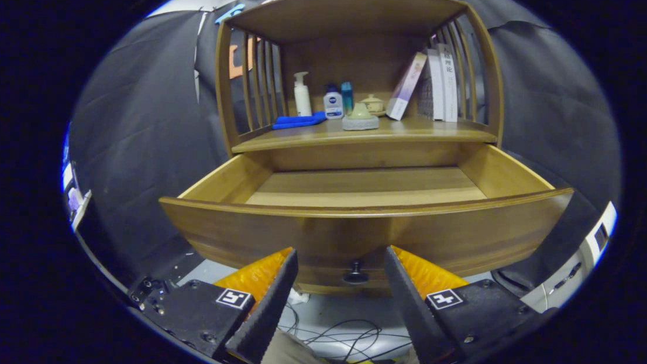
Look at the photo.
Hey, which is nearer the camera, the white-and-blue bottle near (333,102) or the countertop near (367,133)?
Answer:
the countertop
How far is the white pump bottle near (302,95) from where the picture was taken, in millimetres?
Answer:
514 millimetres
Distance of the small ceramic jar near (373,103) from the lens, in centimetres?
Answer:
48.7 centimetres
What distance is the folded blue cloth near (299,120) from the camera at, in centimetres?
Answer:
49.3 centimetres
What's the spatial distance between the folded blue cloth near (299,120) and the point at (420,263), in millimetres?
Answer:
484 millimetres
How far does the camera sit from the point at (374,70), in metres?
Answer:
0.491 metres
